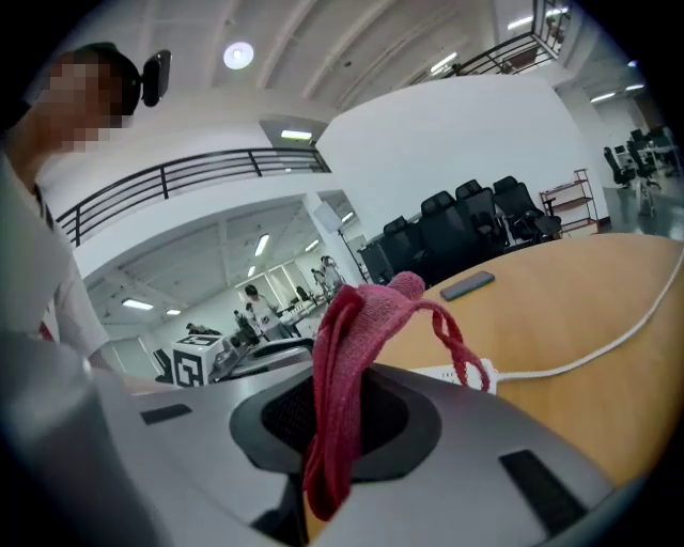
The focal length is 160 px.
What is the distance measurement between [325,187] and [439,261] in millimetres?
2509

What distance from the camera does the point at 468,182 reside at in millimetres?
1392

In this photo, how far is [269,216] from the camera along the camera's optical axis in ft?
10.09

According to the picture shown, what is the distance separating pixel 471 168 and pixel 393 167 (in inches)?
45.53

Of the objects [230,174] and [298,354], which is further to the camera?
[230,174]

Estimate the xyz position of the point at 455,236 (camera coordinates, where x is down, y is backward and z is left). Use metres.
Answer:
(-0.434, -1.360, -1.152)

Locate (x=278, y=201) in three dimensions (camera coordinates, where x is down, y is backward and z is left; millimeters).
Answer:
(-1300, -2404, 984)

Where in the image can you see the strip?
(459, 374)

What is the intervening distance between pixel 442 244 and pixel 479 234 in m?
0.37

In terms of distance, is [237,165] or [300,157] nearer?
[237,165]

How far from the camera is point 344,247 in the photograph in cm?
281.4

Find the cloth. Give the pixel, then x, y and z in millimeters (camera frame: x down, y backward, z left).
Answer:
(342,362), at (44, -81, -2)

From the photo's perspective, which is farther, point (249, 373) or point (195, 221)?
point (195, 221)

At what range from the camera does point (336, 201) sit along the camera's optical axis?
137.42 inches

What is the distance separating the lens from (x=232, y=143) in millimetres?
2198

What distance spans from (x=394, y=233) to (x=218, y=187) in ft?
8.24

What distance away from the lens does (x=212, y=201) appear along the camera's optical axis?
1711 mm

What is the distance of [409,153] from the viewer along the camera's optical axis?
1.93 meters

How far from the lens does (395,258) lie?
210.8cm
